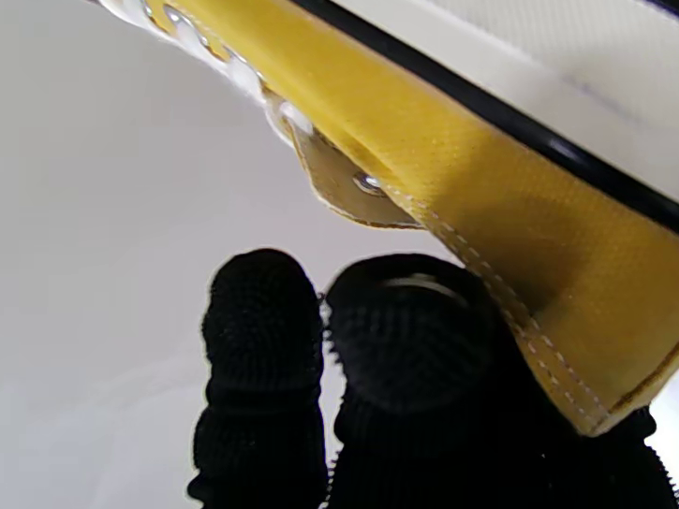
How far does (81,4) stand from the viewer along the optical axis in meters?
0.272

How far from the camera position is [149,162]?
31.0 cm

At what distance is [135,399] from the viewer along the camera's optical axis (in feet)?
1.119

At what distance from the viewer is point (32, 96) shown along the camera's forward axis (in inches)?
10.67

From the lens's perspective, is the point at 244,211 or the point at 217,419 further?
the point at 244,211

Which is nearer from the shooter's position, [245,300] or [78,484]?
[245,300]

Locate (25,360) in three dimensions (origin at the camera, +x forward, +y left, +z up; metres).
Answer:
(0.301, 0.158, -0.056)

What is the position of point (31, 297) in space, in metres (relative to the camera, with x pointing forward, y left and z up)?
(0.294, 0.151, -0.022)

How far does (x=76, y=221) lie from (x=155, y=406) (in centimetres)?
12.7

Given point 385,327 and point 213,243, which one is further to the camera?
point 213,243

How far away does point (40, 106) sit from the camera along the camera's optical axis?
0.274m

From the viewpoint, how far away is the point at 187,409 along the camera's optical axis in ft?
1.195

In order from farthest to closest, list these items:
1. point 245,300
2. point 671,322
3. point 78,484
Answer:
point 78,484, point 245,300, point 671,322

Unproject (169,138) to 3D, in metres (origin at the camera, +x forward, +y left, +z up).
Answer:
(0.312, 0.090, 0.064)

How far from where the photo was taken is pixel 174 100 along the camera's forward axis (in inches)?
12.10

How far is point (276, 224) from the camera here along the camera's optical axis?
369 millimetres

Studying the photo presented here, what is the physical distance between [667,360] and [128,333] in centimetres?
31.1

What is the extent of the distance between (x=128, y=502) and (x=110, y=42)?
0.276 m

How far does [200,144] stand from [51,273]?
0.102m

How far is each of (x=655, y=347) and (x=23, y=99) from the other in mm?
287

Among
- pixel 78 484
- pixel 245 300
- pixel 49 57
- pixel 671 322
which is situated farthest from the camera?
pixel 78 484

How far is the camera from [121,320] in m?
0.323
